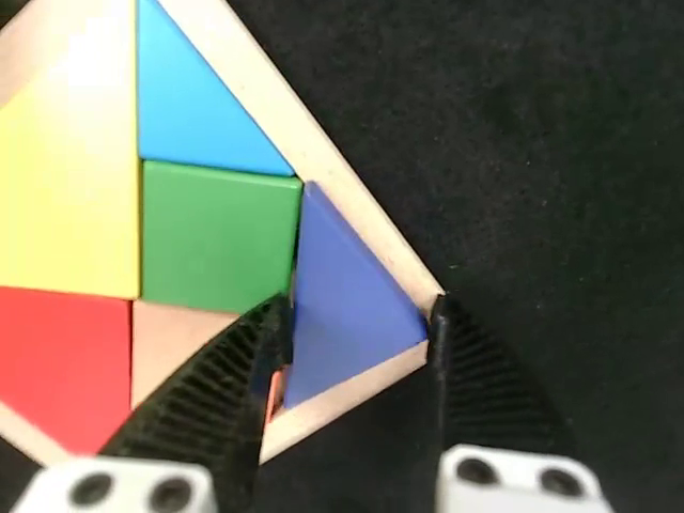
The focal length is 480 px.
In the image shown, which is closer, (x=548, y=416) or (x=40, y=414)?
(x=548, y=416)

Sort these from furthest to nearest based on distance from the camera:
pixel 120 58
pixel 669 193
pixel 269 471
pixel 269 471
pixel 669 193
pixel 120 58

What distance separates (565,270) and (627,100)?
0.149 ft

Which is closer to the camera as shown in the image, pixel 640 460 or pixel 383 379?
pixel 383 379

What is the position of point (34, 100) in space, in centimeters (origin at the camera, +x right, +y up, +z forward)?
(-6.5, 3.2, 10.4)

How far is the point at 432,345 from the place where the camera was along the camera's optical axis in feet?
0.39

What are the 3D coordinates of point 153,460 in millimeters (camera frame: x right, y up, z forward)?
(-29, -34, 78)

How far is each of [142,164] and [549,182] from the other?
0.10 m

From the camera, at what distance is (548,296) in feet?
0.45

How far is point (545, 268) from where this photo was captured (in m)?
0.13

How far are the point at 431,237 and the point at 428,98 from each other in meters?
0.04

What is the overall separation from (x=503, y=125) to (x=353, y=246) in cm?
4.7

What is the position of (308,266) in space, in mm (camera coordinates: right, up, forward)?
(-7, -5, 124)

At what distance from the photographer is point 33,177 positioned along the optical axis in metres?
0.11

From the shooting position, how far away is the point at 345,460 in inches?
6.06

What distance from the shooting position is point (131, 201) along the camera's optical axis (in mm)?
113

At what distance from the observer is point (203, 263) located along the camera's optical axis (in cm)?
12.0

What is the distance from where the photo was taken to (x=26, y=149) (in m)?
0.11

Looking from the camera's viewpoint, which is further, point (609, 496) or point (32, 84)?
point (609, 496)

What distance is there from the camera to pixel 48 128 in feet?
0.35

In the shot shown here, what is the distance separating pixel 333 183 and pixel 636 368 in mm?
110

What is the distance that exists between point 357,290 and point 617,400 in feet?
0.31

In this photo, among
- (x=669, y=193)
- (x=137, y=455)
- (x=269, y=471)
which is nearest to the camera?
(x=137, y=455)
